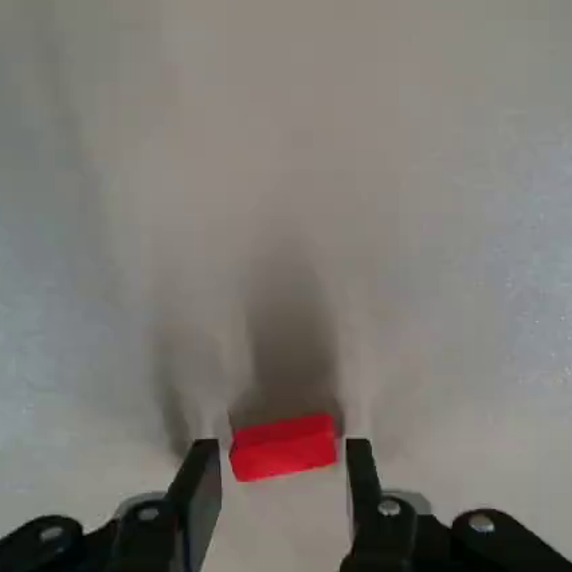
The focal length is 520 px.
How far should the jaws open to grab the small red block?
Roughly 1.5 centimeters.
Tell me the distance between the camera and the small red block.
Roughly 15.3 centimeters.
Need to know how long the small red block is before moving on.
Roughly 3.2 centimeters.
